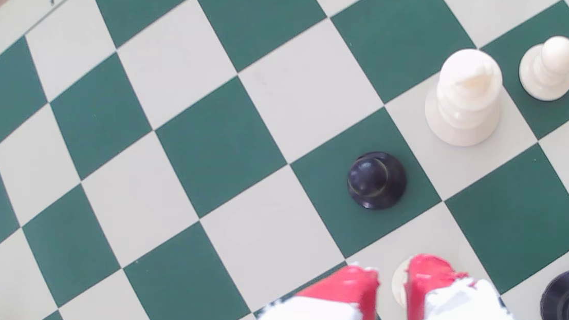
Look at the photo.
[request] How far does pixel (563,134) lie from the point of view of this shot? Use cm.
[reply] 19.3 centimeters
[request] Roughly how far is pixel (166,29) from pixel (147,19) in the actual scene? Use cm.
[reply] 1.0 centimeters
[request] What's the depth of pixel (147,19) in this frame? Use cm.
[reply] 23.4 centimeters
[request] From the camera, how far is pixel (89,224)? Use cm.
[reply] 23.1 centimeters
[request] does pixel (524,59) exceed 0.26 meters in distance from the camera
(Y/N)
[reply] N
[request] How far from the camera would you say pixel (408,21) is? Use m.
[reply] 0.209 meters
